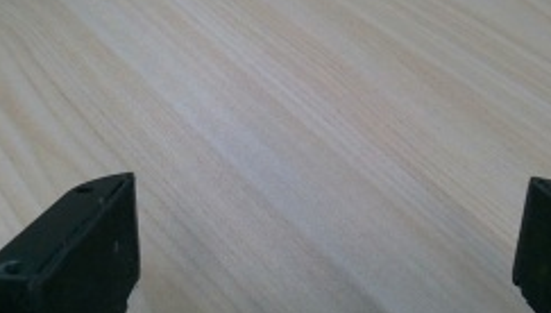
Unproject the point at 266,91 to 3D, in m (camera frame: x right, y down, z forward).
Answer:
(-0.003, -0.021, 0.164)

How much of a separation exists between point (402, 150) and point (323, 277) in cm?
5.0

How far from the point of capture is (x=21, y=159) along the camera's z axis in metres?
0.143

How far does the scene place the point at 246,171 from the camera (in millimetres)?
147

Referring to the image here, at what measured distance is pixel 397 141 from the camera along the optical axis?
0.517 ft

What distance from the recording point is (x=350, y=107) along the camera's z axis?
16.3cm

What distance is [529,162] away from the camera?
0.157 meters

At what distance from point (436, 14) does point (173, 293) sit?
0.143 metres

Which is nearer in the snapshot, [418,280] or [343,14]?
[418,280]

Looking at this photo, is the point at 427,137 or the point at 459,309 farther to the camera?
the point at 427,137

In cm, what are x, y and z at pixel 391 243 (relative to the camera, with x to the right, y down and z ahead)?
(3.3, 2.5, 13.8)

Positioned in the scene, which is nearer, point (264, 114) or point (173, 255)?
point (173, 255)

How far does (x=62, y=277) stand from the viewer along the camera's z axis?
0.218 feet

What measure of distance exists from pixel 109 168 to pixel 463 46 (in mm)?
133

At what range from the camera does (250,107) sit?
0.524 ft

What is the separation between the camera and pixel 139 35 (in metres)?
0.173

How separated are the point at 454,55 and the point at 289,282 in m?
0.107

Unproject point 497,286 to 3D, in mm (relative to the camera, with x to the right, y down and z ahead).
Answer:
(61, 36, 134)

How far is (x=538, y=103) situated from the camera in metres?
0.171

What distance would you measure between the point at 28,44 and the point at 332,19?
107 mm

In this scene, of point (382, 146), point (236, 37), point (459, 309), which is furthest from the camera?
point (236, 37)

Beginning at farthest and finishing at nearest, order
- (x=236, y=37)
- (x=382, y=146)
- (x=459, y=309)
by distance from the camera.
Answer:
(x=236, y=37)
(x=382, y=146)
(x=459, y=309)

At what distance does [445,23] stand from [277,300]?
12.6 cm
